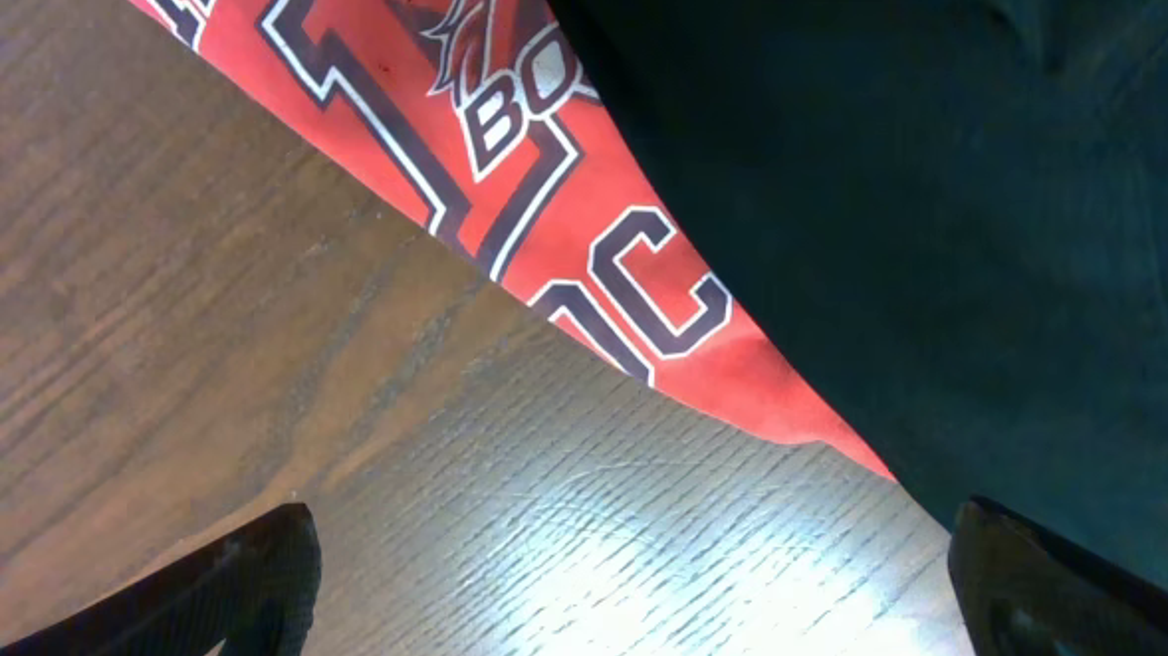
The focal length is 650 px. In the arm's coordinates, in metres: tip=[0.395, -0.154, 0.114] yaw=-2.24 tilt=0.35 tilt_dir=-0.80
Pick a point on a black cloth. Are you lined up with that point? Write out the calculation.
Black cloth: at (948, 143)
Going straight down, the gripper lands at: (614, 391)
Gap right in the image ≈ 0.104 m
Gap up in the image ≈ 0.081 m
Image right, in the arm's axes = (cos(yaw), sin(yaw)) = (cos(-2.24), sin(-2.24)) = (-0.620, -0.784)
Image up, in the arm's axes = (-sin(yaw), cos(yaw)) = (0.784, -0.620)
Move = gap right * image right + gap up * image up = 0.104 * (-0.620, -0.784) + 0.081 * (0.784, -0.620) = (-0.001, -0.132) m
New position = tip + move = (0.395, -0.154) + (-0.001, -0.132) = (0.394, -0.286) m
Length of the move = sqrt((-0.001)^2 + (-0.132)^2) = 0.132 m
Lined up (within 0.02 m)? 0.132 >= 0.02, so no
